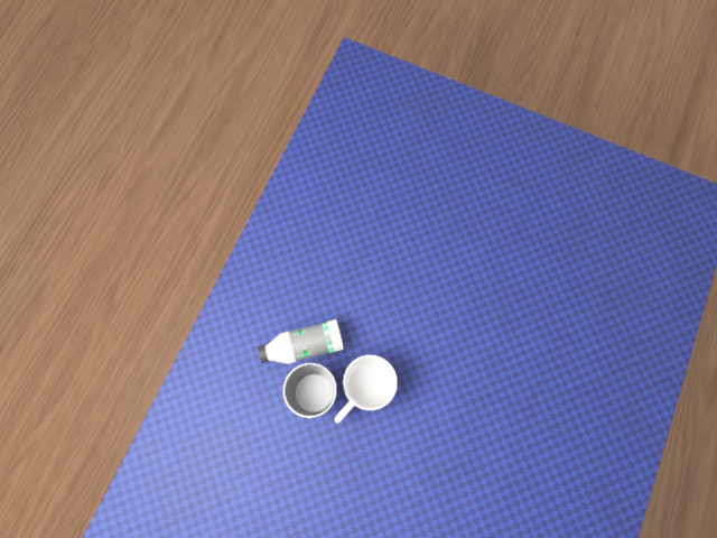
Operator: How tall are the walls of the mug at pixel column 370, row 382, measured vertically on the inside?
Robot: ~7.7 centimetres
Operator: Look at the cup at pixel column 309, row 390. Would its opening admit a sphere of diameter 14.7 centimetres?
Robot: No
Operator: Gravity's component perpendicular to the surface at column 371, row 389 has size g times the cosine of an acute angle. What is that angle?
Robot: ~0 deg
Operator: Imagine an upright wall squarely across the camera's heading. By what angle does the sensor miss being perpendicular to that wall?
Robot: ~15 deg
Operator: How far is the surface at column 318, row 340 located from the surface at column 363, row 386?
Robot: ~11.7 centimetres
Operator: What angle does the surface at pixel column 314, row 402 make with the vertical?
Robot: ~90 deg
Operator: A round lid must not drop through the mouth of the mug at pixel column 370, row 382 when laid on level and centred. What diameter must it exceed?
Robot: ~8.2 centimetres
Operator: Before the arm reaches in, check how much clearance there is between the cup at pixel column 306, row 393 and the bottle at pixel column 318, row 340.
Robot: ~2.2 centimetres
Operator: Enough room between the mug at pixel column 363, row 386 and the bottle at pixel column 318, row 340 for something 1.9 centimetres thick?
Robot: Yes
